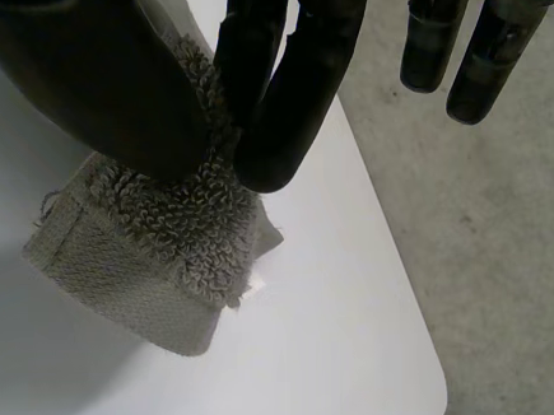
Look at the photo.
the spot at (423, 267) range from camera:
729mm
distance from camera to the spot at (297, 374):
432mm
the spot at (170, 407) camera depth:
314mm
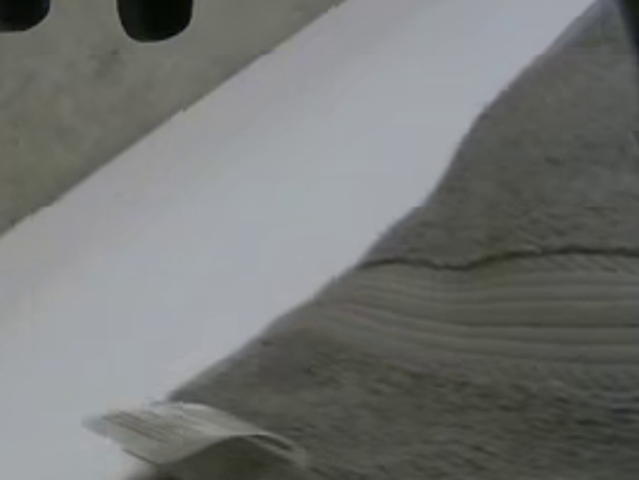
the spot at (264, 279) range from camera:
408mm
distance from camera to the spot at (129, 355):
395mm
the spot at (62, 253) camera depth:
571mm
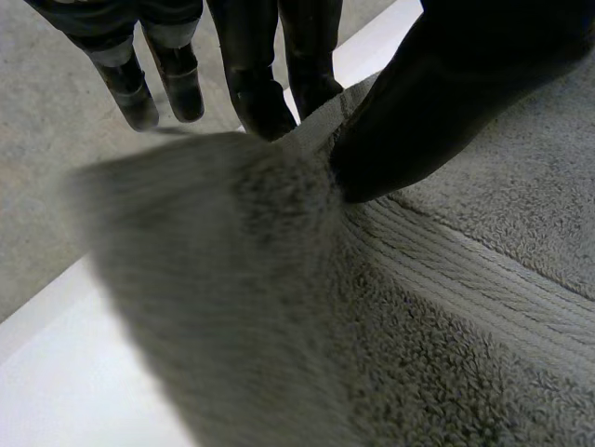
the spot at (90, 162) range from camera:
559mm
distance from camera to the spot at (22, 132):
502mm
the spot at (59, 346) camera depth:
379mm
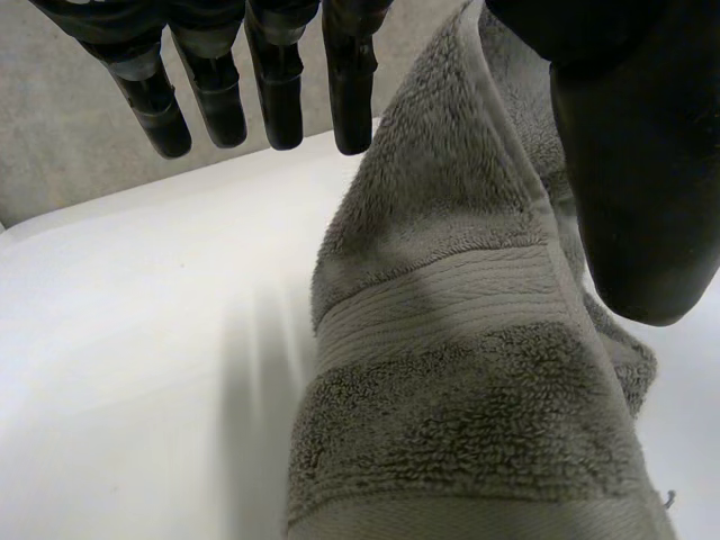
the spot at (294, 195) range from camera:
477mm
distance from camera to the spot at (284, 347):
255mm
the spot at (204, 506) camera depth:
182mm
